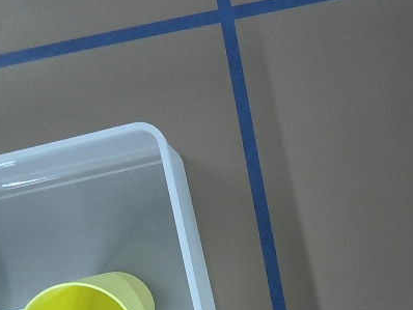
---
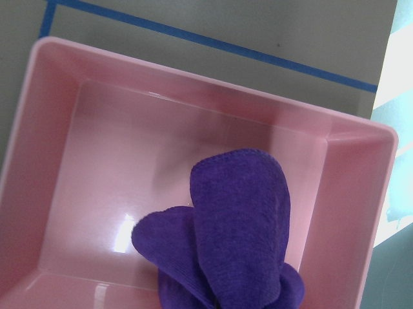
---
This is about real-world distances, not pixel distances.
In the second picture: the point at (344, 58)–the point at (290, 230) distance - 22.5 cm
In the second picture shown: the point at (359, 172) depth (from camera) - 31.2 cm
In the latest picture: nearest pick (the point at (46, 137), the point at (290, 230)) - The point at (46, 137)
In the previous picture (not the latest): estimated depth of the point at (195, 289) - 26.7 cm
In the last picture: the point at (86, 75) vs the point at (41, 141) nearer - The point at (41, 141)
